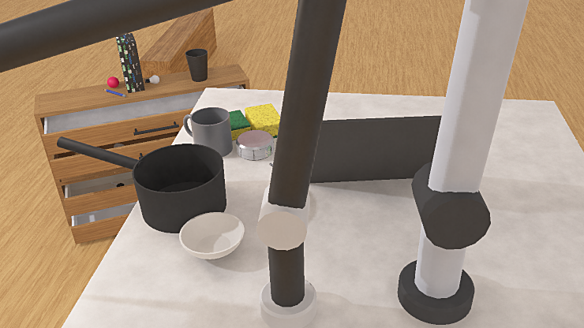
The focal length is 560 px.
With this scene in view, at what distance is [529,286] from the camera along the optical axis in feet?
2.971

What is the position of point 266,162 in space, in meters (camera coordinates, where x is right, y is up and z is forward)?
(-0.057, 0.004, 1.243)

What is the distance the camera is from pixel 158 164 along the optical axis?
3.714ft

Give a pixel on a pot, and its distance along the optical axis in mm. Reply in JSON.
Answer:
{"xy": [169, 177], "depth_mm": 1161}

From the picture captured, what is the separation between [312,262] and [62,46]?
0.539 meters

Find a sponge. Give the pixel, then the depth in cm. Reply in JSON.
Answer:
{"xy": [263, 118], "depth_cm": 133.2}

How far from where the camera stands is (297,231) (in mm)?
743

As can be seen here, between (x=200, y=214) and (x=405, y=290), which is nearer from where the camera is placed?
(x=405, y=290)

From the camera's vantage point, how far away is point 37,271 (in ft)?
6.606

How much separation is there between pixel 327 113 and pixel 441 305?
2.289ft

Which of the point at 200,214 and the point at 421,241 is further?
the point at 200,214

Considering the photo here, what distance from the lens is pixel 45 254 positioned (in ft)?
6.853

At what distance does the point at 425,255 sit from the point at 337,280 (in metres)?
0.178

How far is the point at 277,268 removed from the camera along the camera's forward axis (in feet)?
2.631

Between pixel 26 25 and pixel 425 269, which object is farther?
pixel 425 269

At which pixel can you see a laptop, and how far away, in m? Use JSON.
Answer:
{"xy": [374, 148], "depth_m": 1.065}

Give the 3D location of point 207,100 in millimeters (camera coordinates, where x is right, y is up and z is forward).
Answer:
(-226, 171, 1506)

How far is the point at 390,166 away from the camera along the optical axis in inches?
44.41

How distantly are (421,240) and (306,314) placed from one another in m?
0.205

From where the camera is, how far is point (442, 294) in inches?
33.11

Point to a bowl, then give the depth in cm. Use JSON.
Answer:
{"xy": [211, 235], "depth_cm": 103.3}
